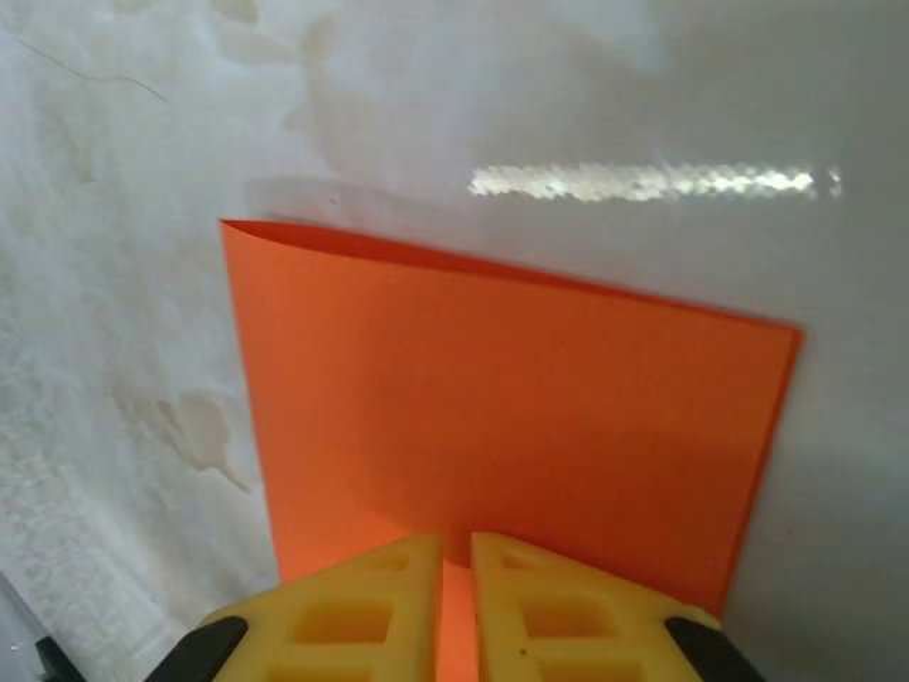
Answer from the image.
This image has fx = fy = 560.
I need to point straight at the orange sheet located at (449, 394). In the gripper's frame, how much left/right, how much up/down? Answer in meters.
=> 0.001 left / 0.028 up
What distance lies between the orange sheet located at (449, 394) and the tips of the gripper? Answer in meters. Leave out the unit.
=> 0.029
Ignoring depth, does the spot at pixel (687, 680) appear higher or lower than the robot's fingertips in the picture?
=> lower
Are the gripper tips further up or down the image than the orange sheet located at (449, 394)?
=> down
